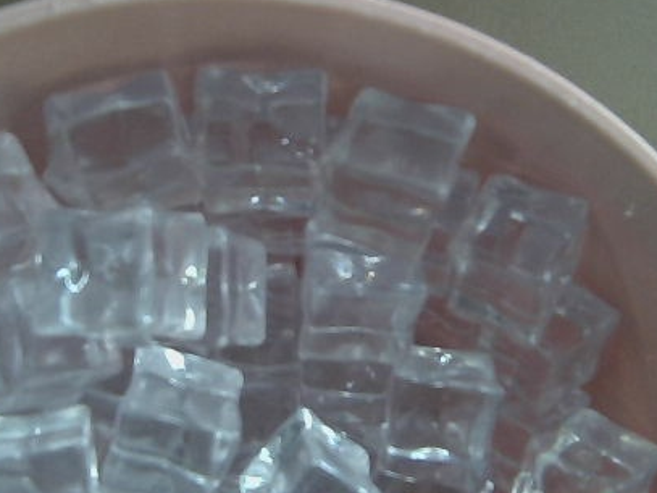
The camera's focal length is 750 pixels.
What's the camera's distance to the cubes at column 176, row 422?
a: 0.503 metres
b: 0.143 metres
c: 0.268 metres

b

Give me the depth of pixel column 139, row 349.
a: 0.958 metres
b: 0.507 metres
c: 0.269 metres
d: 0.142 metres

d

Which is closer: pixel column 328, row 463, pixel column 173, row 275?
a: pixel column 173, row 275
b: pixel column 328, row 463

a

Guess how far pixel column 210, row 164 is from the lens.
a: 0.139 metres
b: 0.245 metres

a

